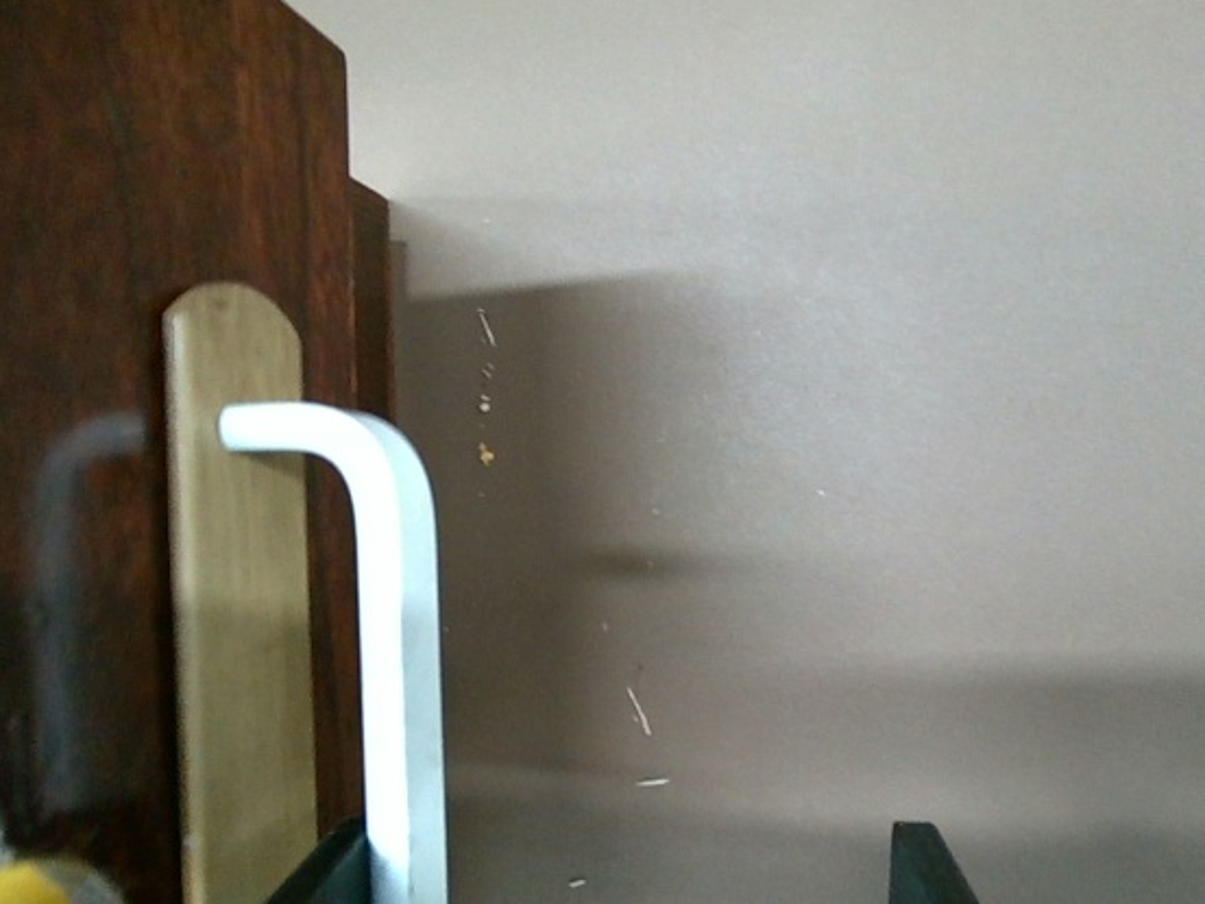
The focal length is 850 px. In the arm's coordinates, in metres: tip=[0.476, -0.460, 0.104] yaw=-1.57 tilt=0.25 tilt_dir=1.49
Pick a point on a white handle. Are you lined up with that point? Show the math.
White handle: at (399, 709)
Going straight down, the gripper lands at: (753, 689)
Error right in the picture ≈ -0.029 m
Error up in the picture ≈ 0.035 m, ignoring height (the point only appears below the landing spot because of the viewpoint)
Picture right, in the arm's axes = (cos(yaw), sin(yaw)) = (cos(-1.57), sin(-1.57)) = (0.001, -1.000)
Picture up, in the arm's axes = (-sin(yaw), cos(yaw)) = (1.000, 0.001)
Move = error right * picture right + error up * picture up = -0.029 * (0.001, -1.000) + 0.035 * (1.000, 0.001) = (0.035, 0.029) m
Goal = tip + move = (0.476, -0.460) + (0.035, 0.029) = (0.511, -0.431) m
Distance to move = sqrt(0.035^2 + 0.029^2) = 0.045 m
Lined up (within 0.02 m)? 0.045 >= 0.02, so no
